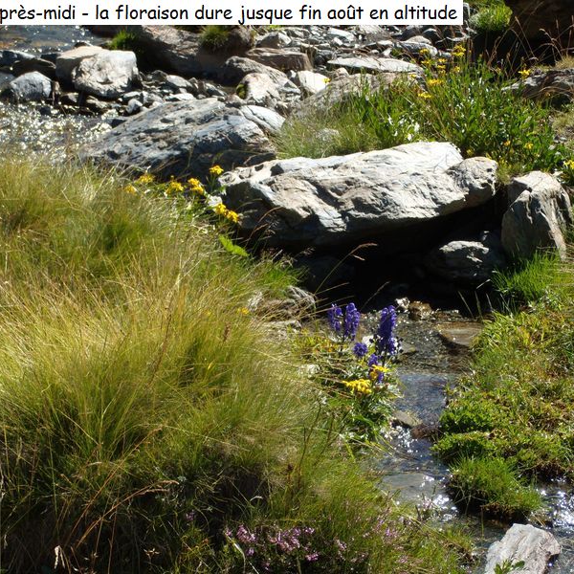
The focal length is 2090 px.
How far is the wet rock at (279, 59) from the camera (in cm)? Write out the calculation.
Edges: (245, 57), (310, 60)
Physical size ≈ 28.9 cm
Size in the image = sqrt((310 - 245)^2 + (60 - 57)^2) = 65 px
Depth = focal length * physical size / size in the image = 2090 * 28.9 / 65 = 929.2 cm
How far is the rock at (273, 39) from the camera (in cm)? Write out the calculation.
Edges: (256, 39), (291, 41)
Physical size ≈ 15.2 cm
Size in the image = sqrt((291 - 256)^2 + (41 - 39)^2) = 35 px
Depth = focal length * physical size / size in the image = 2090 * 15.2 / 35 = 907.7 cm
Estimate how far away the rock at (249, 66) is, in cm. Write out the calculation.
Edges: (218, 77), (287, 77)
Physical size ≈ 27.7 cm
Size in the image = 287 - 218 = 69 px
Depth = focal length * physical size / size in the image = 2090 * 27.7 / 69 = 839.0 cm
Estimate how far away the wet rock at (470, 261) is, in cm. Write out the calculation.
Edges: (426, 267), (500, 247)
Physical size ≈ 22.9 cm
Size in the image = sqrt((500 - 426)^2 + (267 - 247)^2) = 77 px
Depth = focal length * physical size / size in the image = 2090 * 22.9 / 77 = 621.6 cm
